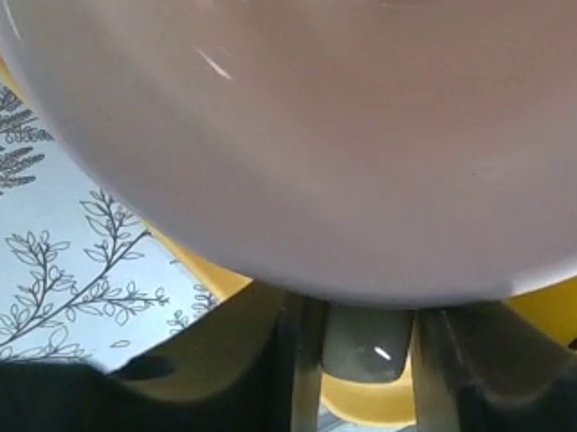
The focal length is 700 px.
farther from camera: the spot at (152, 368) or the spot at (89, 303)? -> the spot at (89, 303)
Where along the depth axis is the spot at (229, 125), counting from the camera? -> 10.3cm
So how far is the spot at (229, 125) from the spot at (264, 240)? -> 1.8cm
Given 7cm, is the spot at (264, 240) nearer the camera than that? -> no
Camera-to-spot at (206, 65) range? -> 10.6cm
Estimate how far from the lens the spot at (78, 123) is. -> 9.7cm
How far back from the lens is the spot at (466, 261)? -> 9.6cm
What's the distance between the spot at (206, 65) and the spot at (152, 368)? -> 4.8cm
